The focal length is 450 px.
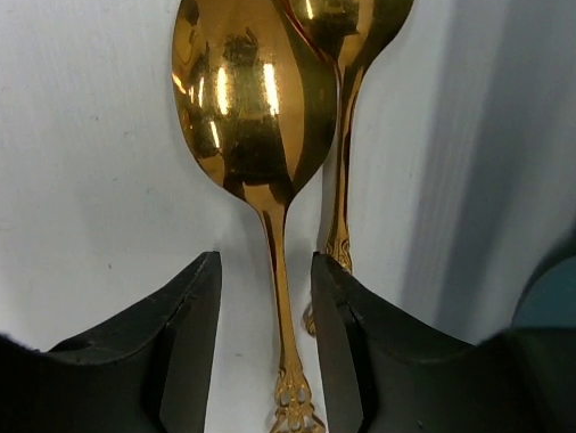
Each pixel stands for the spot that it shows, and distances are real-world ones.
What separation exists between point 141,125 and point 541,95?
12.6cm

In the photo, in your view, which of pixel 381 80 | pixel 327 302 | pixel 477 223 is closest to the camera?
pixel 327 302

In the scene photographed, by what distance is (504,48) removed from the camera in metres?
0.136

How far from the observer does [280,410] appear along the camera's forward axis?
19.4cm

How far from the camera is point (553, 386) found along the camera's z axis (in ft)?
0.107

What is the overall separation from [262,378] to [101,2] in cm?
14.9

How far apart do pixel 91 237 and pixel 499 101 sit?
0.452ft

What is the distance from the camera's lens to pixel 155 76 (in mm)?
121

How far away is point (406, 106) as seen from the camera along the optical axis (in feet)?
0.459

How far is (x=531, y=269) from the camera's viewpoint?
0.184 meters

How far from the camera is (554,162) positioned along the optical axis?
160 millimetres

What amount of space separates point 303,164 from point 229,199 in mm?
32

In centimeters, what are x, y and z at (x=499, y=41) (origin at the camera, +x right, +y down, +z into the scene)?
(6.3, -5.2, 13.5)

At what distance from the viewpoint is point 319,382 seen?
194 mm

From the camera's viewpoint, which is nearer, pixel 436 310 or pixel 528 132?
pixel 528 132

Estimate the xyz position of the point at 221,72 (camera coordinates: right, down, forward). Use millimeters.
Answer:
(-17, -36, 111)

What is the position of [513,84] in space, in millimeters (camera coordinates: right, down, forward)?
(71, -41, 143)

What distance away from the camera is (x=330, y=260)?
0.435 ft

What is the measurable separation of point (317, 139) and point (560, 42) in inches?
3.30

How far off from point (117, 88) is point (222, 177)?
0.038 meters

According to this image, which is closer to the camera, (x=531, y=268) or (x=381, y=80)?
(x=381, y=80)

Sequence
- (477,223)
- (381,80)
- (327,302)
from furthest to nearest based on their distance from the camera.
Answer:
(477,223), (381,80), (327,302)

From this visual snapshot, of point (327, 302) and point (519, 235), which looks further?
point (519, 235)
